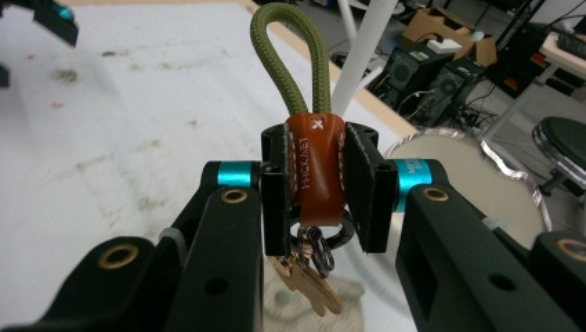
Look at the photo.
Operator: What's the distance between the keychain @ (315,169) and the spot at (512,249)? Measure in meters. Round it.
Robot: The keychain @ (315,169) and the spot at (512,249) are 0.06 m apart.
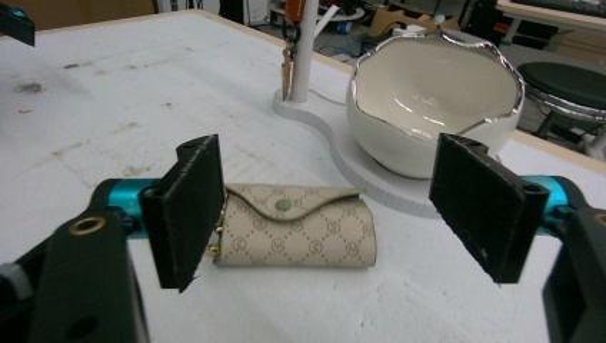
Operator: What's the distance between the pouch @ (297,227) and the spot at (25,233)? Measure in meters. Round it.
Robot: The pouch @ (297,227) and the spot at (25,233) are 0.18 m apart.
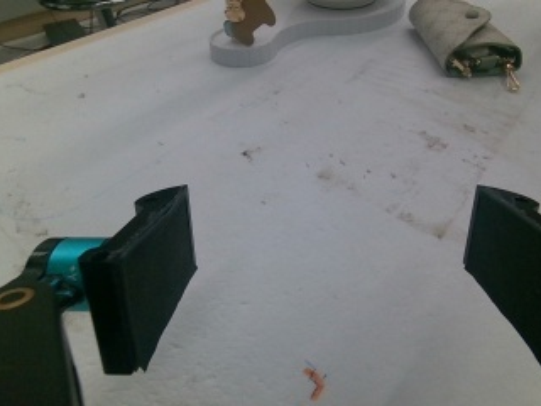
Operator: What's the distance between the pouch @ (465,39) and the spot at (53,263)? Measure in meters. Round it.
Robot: The pouch @ (465,39) and the spot at (53,263) are 0.30 m apart.
